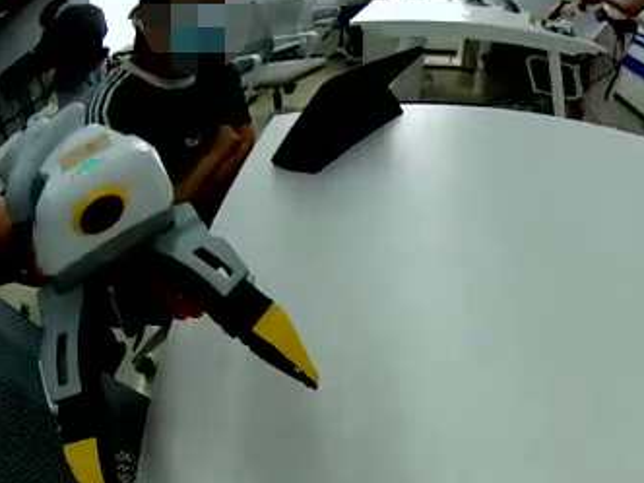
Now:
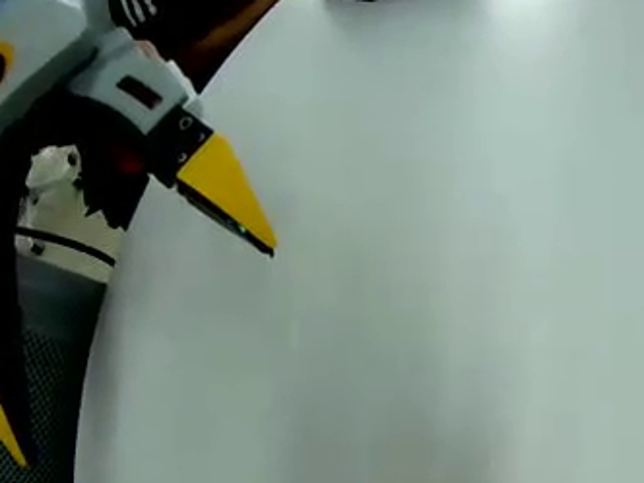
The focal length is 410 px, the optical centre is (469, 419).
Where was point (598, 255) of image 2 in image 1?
[501, 344]
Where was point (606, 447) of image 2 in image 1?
[533, 459]
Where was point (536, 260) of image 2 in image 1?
[462, 356]
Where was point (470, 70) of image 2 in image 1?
[394, 232]
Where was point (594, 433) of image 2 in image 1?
[523, 452]
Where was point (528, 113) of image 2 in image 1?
[439, 259]
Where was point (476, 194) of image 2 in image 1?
[416, 321]
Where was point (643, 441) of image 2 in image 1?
[557, 451]
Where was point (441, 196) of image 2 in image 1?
[394, 326]
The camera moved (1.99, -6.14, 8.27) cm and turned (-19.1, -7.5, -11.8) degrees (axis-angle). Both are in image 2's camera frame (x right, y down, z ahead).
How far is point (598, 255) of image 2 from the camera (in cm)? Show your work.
Same point in image 1: (501, 344)
Lens distortion: too large to triangulate
Depth by eye ≈ 18.1 cm
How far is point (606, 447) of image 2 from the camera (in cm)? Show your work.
Same point in image 1: (533, 459)
Lens distortion: small
Corrected for the turn = (533, 459) rotated by (19.1, 7.5, 11.8) degrees = (596, 339)
Disparity in y = 339 - 447 = -108 px
Pixels from centre = 339 - 419 = -80 px
Depth = (focal length × move down - pixels from centre × move ahead) / disparity = (410 × (-6.14) - (-80) × 8.27) / (-108) = (-2517.4 - (-661.6)) / (-108) = -1855.8 / (-108) = 17.2 cm
